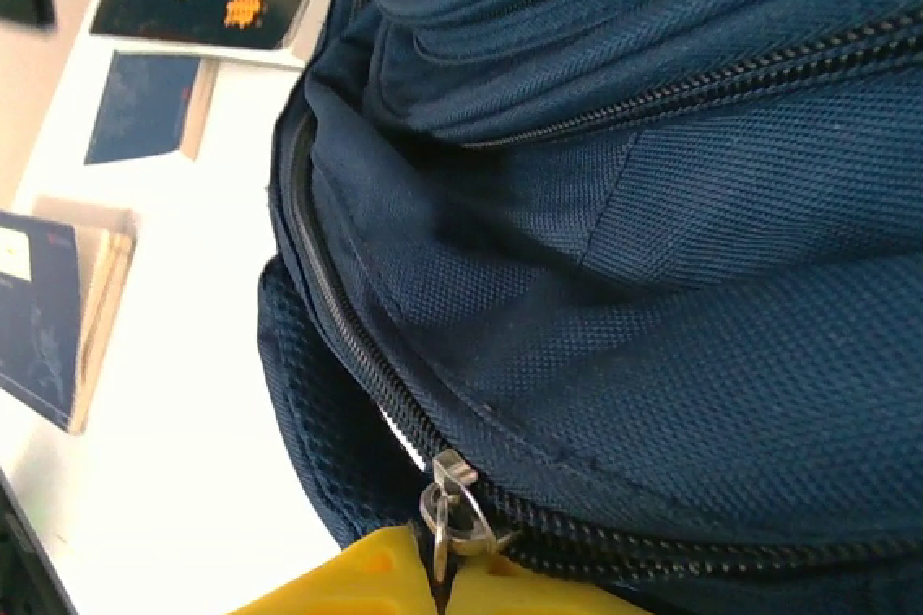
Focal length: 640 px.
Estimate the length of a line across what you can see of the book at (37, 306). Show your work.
True size ≈ 15.6 cm
Opposite edges: (22, 400), (54, 201)
Size in pixels = √((54 - 22)² + (400 - 201)²) = 202 px
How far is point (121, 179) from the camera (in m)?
0.434
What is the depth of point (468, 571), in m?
0.078
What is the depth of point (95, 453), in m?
0.388
